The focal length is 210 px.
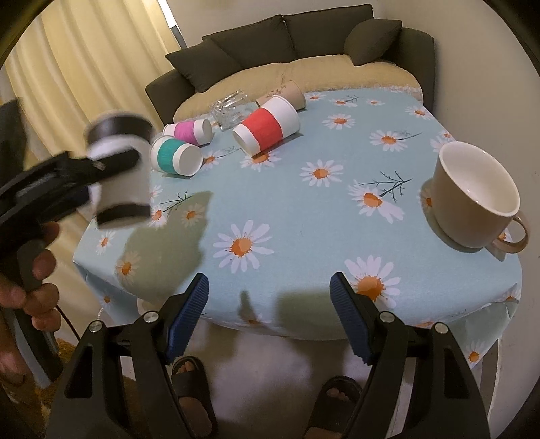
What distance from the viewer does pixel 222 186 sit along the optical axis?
290 millimetres

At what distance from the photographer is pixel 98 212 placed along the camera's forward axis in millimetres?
118

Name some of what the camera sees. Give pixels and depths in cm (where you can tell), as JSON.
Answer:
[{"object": "brown cup", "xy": [287, 95]}, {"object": "daisy tablecloth", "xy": [304, 209], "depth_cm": 22.2}, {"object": "beige mug", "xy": [473, 192]}, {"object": "glass jar", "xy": [231, 108]}, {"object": "pink cup", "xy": [189, 130], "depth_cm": 36.1}, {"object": "red cup", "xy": [267, 127], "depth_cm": 27.7}]

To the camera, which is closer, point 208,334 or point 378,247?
point 378,247

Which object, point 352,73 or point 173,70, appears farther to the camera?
point 173,70

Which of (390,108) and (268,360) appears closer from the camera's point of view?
(390,108)

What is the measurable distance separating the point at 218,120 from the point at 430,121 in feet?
1.414

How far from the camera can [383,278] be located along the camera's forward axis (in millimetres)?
152

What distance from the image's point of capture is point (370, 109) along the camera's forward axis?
32.5 centimetres

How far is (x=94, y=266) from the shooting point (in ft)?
0.926

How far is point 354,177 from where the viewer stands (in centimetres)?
23.0

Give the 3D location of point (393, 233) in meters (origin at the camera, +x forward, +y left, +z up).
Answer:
(0.173, -0.120, -0.009)

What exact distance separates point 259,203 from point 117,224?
16.0 centimetres

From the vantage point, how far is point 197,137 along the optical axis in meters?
0.371

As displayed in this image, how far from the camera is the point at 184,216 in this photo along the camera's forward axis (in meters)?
0.275

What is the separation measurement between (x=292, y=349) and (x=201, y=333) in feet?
0.962

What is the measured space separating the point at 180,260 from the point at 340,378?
47.2 centimetres

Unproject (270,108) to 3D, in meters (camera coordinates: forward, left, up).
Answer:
(0.274, -0.004, 0.170)
